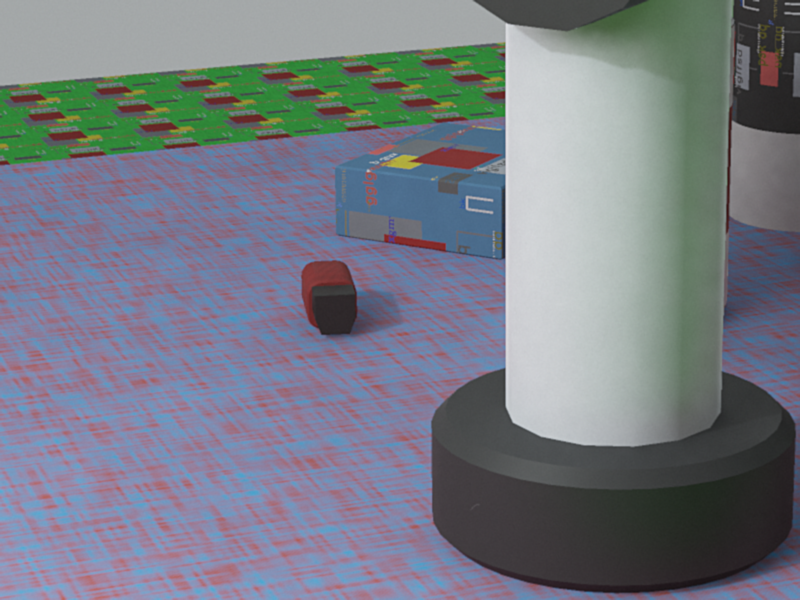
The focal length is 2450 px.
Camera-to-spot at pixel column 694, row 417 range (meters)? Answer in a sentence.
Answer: The spot at pixel column 694, row 417 is at a depth of 0.660 m.
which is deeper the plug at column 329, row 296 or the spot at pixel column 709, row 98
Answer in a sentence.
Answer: Ranking the plug at column 329, row 296 and the spot at pixel column 709, row 98 by depth, the farther comes out as the plug at column 329, row 296.
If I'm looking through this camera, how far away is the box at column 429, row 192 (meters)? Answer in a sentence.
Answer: Relative to the camera, the box at column 429, row 192 sits at a depth of 0.957 m.
